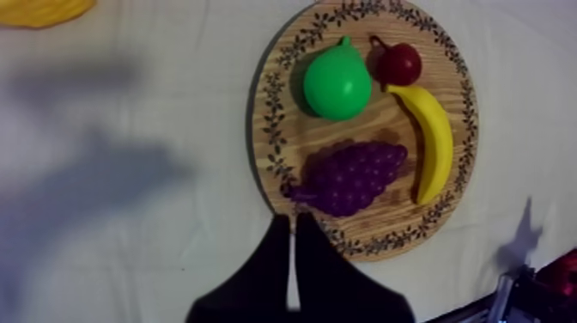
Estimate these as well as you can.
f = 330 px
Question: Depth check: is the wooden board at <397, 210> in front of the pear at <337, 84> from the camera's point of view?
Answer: No.

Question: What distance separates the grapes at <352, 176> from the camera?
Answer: 33.3 cm.

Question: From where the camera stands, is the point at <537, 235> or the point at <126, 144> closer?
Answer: The point at <126, 144>.

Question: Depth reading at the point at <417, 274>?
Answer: 42.7 cm.

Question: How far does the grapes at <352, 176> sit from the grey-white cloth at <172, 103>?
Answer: 19.6 cm.

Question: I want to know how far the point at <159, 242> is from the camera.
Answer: 32.0 cm.

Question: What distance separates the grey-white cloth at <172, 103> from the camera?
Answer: 31.7 cm.

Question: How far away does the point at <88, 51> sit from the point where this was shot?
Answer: 28.1 cm.

